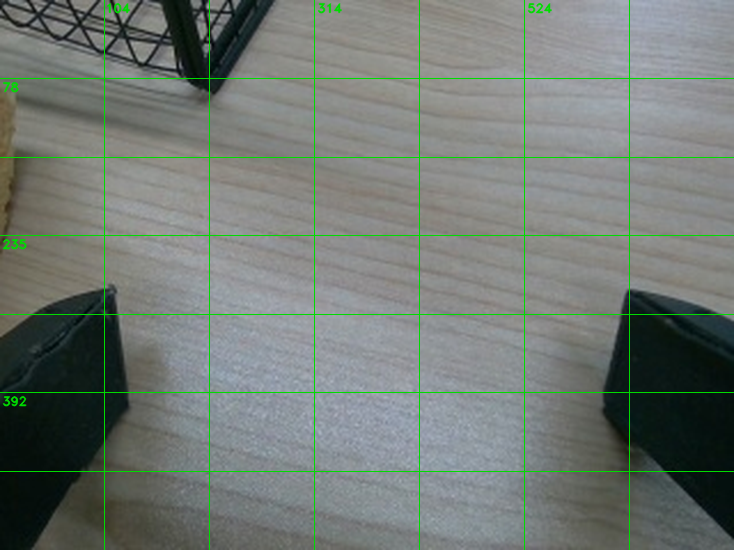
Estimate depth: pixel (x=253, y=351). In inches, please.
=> 4.0
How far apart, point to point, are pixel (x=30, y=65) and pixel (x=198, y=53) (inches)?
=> 2.2
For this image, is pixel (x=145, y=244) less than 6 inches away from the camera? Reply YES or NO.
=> YES
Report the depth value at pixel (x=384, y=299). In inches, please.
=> 4.3
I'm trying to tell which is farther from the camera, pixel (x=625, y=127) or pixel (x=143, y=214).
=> pixel (x=625, y=127)
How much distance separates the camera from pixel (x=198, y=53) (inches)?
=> 4.6
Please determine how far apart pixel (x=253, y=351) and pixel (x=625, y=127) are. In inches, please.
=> 4.3
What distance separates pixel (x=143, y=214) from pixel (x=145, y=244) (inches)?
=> 0.3
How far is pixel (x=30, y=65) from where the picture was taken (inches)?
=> 5.1
